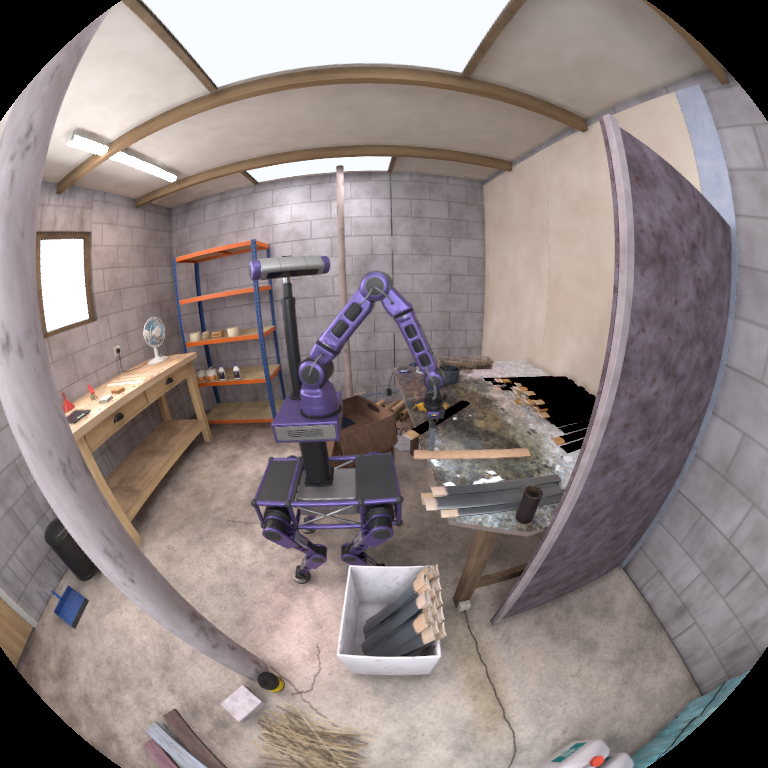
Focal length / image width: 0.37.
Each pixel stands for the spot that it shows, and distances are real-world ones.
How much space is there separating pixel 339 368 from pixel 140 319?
2.17m

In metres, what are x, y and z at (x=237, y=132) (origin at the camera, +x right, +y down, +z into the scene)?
(-0.964, -1.656, 1.130)

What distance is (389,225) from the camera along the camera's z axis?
2.47m

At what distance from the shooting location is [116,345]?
5.251 feet

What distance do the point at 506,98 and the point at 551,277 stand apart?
49.02 inches

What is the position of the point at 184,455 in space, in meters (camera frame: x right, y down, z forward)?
(-1.872, 0.671, 2.110)

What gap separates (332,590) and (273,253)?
282.9cm

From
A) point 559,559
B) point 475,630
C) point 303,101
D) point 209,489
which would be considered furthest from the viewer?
point 209,489

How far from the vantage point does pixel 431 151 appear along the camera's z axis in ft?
5.55

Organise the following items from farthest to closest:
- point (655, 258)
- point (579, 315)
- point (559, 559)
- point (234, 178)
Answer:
1. point (234, 178)
2. point (579, 315)
3. point (559, 559)
4. point (655, 258)

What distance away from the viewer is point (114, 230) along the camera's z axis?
1338 mm

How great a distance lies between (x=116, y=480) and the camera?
4.333ft

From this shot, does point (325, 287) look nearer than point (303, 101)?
No

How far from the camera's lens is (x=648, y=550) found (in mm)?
788

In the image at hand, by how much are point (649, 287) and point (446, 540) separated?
150.9 centimetres

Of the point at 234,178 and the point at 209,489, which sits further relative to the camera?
the point at 234,178

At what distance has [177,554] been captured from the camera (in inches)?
45.15

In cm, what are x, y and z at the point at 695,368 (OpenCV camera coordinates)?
(99.2, -4.9, 49.1)

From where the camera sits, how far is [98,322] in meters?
1.36

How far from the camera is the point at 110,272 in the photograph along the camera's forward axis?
141.5 cm

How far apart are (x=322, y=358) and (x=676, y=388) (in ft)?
3.75

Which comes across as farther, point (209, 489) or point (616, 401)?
point (209, 489)

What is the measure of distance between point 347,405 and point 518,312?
1651mm
